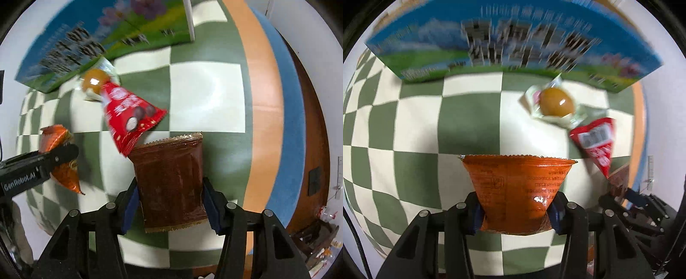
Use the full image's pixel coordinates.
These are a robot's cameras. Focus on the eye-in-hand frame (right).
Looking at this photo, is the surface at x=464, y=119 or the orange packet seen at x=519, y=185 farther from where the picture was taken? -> The surface at x=464, y=119 is farther.
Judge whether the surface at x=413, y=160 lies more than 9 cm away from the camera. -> yes
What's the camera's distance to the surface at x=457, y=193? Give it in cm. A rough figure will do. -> I'd say 14 cm.
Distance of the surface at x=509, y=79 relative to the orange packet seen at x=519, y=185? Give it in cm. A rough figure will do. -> Looks like 12 cm.
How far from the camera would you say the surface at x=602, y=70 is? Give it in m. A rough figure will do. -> 0.12 m, roughly.
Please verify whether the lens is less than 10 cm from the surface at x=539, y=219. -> yes
